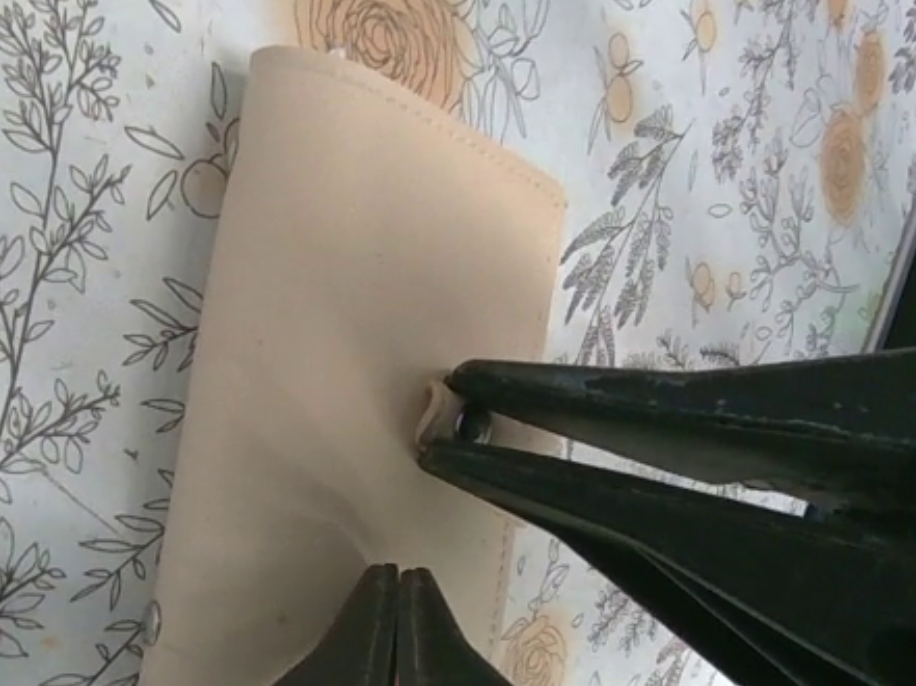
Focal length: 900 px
sideways alignment to the beige card holder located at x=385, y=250 (millimetres; use signs: + is right): -2
